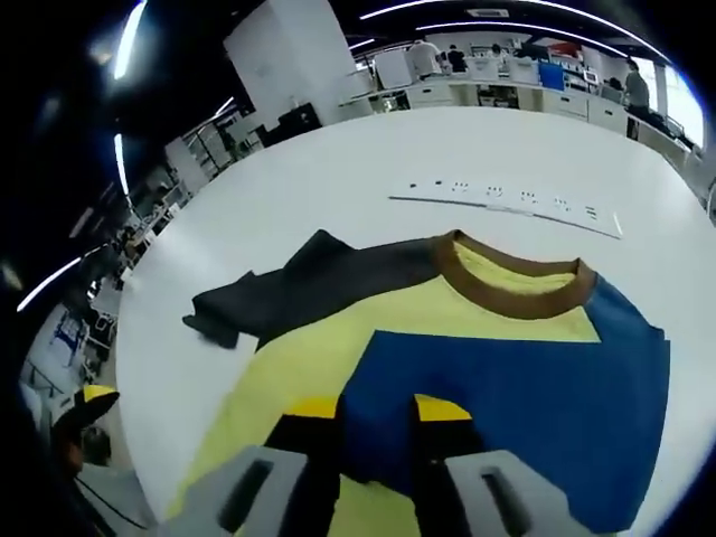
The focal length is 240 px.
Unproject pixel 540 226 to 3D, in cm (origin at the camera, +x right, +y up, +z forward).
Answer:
(16.8, 6.0, 18.4)

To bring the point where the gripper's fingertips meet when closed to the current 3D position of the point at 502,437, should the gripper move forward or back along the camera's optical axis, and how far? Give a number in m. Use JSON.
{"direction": "back", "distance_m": 0.032}

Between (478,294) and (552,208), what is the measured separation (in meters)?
0.155

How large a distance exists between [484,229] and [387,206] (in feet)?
0.398

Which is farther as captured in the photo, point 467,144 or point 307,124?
point 307,124

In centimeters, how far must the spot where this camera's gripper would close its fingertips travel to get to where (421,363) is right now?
2.5

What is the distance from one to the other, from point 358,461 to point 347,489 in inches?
0.87

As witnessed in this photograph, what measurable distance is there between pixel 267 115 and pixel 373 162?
113.05 inches

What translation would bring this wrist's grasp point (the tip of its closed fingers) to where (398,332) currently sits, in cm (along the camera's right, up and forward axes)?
(0.8, 2.4, 3.2)

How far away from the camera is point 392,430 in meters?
0.119

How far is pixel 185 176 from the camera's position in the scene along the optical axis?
12.349ft

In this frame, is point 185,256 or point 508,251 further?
point 185,256

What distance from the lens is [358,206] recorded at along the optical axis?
0.964 feet

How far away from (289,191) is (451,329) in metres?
0.409

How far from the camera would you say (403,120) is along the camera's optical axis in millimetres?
563

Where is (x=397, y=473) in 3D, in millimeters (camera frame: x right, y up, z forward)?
(15, -105, 101)

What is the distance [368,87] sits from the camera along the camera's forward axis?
1.656 metres

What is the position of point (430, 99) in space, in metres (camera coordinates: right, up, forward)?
(0.491, 1.575, 1.467)

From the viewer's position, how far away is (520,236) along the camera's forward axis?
7.27 inches

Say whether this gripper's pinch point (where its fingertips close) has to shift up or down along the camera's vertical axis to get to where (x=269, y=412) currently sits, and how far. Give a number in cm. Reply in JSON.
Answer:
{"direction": "down", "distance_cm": 3.8}

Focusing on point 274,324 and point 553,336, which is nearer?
point 553,336

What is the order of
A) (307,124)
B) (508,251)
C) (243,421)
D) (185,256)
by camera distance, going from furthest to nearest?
(307,124) → (185,256) → (508,251) → (243,421)

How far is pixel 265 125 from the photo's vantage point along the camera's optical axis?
2.274 m

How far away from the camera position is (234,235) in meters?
0.385

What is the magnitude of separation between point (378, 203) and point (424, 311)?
0.574ft

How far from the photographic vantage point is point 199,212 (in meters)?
0.715

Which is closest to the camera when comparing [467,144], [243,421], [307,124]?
[243,421]
